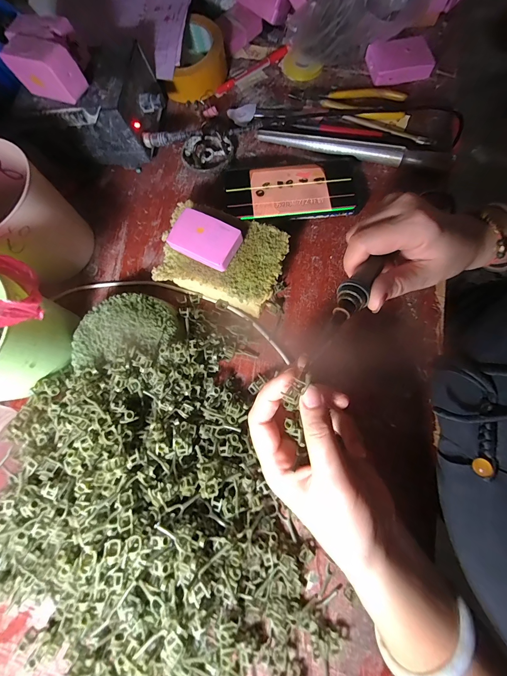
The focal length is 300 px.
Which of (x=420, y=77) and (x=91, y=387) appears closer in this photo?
(x=91, y=387)

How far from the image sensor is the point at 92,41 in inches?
12.92

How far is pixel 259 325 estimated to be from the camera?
0.325 meters

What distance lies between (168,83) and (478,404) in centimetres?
49.9

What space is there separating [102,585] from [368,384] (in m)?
0.278

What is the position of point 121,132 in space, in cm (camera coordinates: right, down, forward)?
(-15.6, -24.3, 31.5)

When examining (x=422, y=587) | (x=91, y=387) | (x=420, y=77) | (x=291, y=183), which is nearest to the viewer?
(x=422, y=587)

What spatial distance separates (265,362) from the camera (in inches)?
12.70

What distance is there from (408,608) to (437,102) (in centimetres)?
53.6

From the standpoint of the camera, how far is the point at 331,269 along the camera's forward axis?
0.335 m

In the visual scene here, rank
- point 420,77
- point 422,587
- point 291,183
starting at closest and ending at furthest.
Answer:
point 422,587 < point 291,183 < point 420,77

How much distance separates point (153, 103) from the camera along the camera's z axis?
32.5cm

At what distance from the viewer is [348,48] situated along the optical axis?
355 millimetres

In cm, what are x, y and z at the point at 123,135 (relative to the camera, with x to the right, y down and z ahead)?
(-15.4, -24.1, 31.8)

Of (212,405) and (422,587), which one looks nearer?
(422,587)

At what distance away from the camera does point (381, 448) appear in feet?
0.982

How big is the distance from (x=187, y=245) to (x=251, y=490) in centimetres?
22.8

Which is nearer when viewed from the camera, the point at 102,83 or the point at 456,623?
the point at 456,623

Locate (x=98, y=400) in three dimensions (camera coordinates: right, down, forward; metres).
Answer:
(-0.139, 0.051, 0.278)

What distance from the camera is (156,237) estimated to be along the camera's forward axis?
1.169ft

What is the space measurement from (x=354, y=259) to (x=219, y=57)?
1.222 ft

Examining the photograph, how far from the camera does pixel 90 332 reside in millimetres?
297

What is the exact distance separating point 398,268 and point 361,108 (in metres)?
0.300
